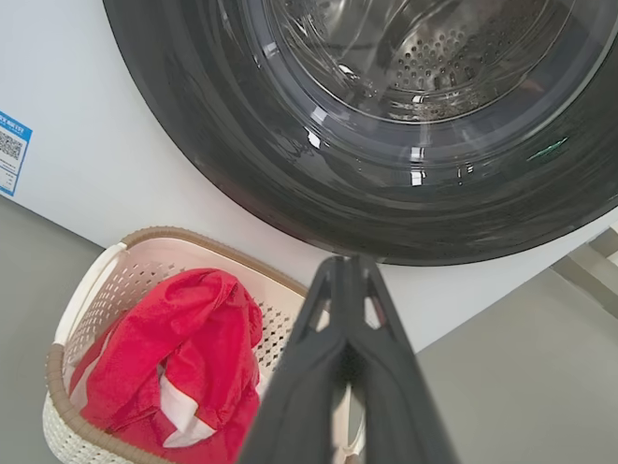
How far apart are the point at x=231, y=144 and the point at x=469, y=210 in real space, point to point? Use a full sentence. The 3D distance between the point at x=231, y=144 and the point at x=469, y=210 comes to 9 inches.
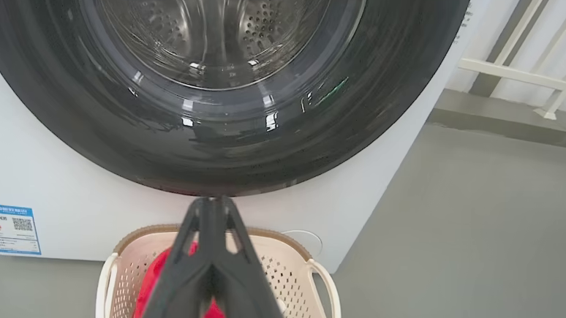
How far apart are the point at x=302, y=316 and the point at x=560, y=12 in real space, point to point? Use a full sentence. The 3D distance between the point at x=302, y=316 and the point at x=560, y=12 comes to 69 inches.
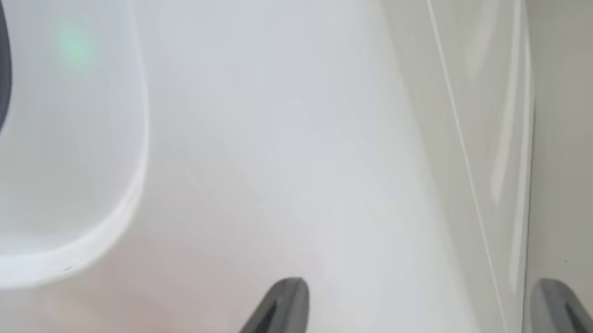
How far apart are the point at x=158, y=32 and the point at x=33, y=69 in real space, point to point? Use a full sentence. The 3D distance between the point at x=158, y=32 and the point at x=33, y=69 comes to 4 inches.
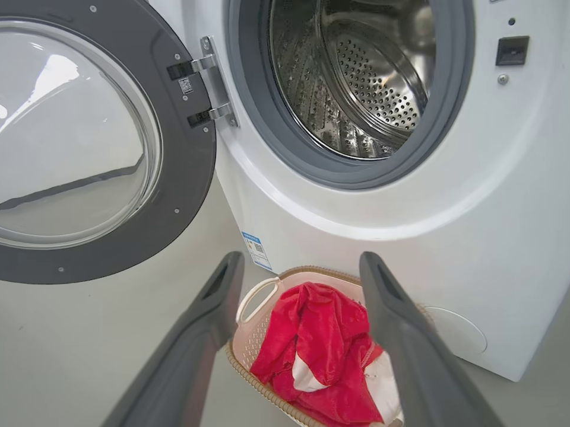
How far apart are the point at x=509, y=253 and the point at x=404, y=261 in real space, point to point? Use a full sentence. The 3D distance between the point at x=509, y=253 and the point at x=404, y=261 comes to 5 inches.
